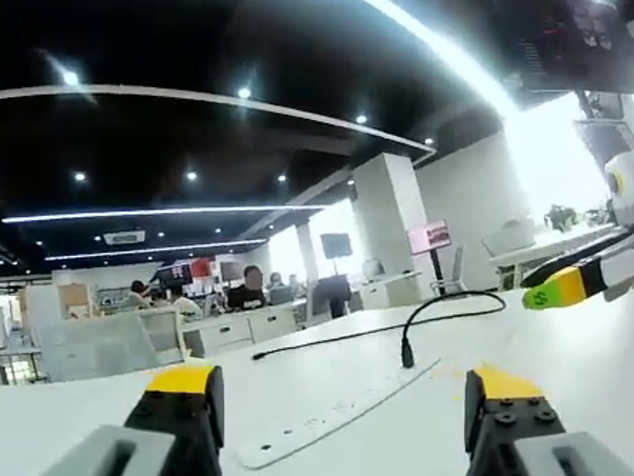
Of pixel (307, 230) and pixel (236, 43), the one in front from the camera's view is pixel (236, 43).
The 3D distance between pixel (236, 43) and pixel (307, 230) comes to 4.79 m.
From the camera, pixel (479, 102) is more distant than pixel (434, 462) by 3.34 m.
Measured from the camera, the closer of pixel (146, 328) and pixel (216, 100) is pixel (146, 328).
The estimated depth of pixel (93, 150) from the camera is 2.85 m.
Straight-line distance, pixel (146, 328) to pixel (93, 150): 2.58 m.
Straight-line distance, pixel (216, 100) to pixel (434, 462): 2.90 m.
